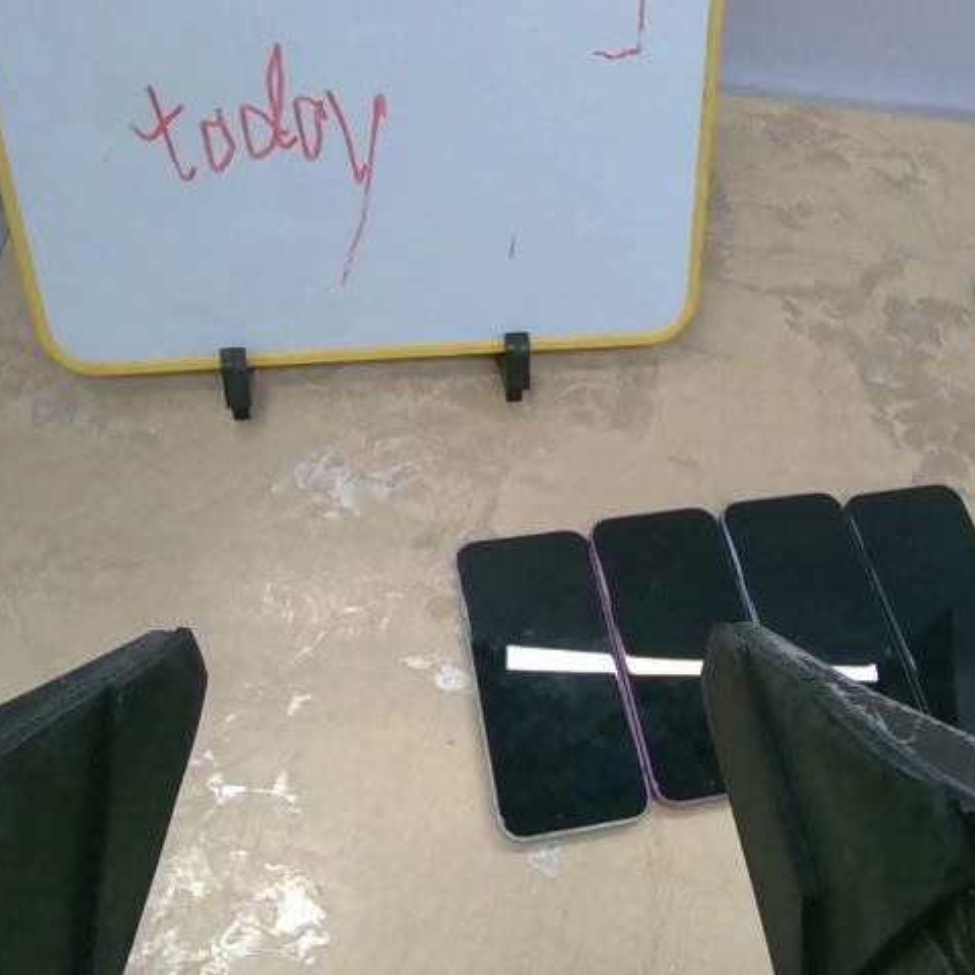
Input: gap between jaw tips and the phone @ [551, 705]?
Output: The gap from the gripper tips to the phone @ [551, 705] is around 27.5 cm.
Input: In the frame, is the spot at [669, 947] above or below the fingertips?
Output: The spot at [669, 947] appears below the fingertips in the frame.
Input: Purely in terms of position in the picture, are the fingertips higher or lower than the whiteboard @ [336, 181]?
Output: In the picture, the fingertips appear lower than the whiteboard @ [336, 181].
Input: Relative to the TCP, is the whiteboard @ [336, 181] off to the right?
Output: No.
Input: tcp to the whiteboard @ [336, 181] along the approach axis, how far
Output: For the fingertips to be even with the whiteboard @ [336, 181], the arm must advance 32.1 cm.
